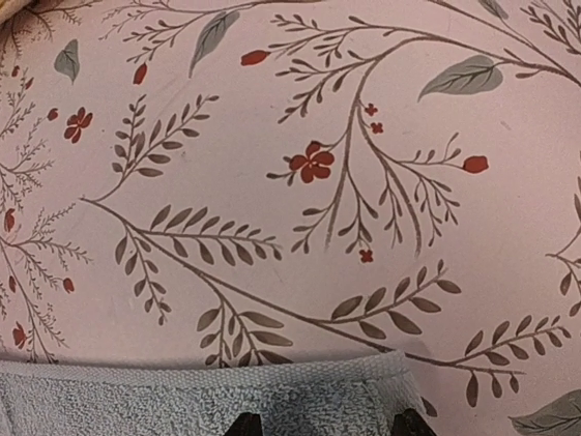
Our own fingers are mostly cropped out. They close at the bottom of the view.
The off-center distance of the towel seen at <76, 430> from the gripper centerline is 10.5 cm left.
